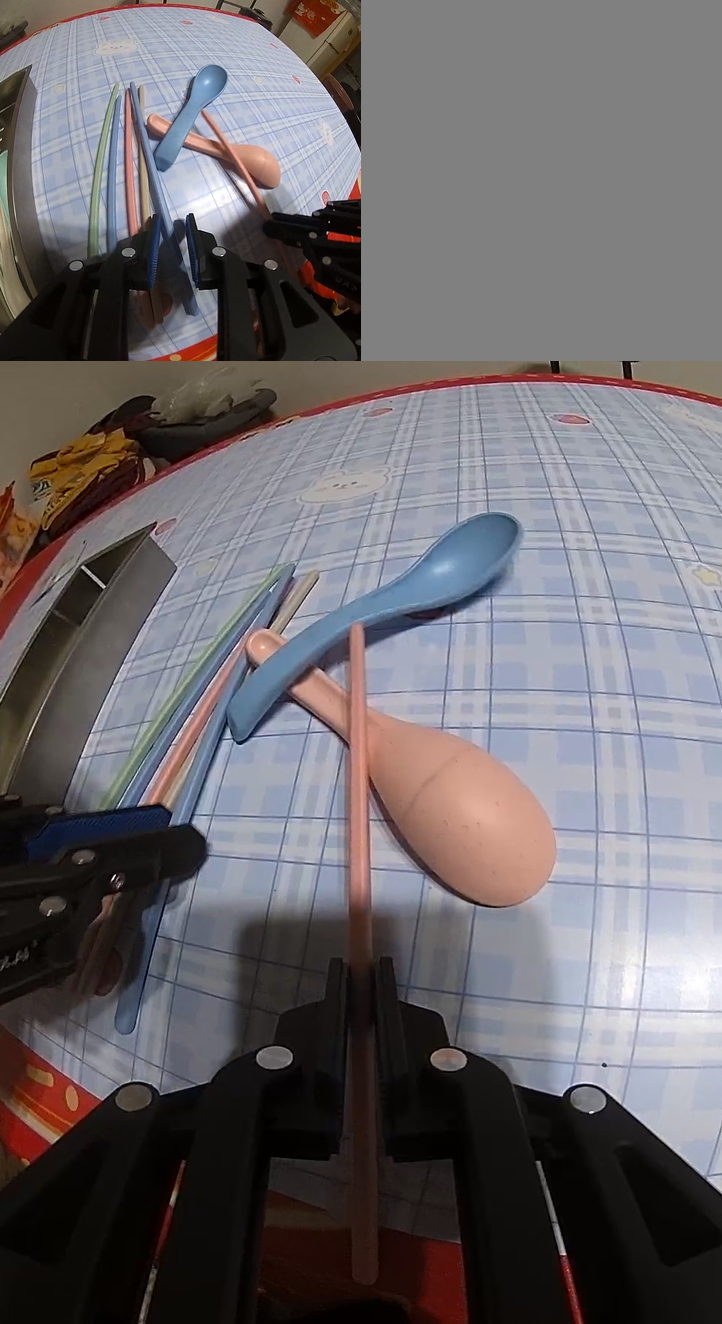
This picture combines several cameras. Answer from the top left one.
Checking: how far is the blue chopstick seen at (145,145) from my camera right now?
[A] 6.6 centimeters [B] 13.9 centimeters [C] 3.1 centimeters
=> [B]
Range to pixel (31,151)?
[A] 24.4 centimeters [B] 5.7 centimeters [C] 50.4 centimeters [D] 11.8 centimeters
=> [D]
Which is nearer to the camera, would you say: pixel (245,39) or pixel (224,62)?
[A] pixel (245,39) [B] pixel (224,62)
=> [B]
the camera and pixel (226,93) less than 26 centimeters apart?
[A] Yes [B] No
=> [A]
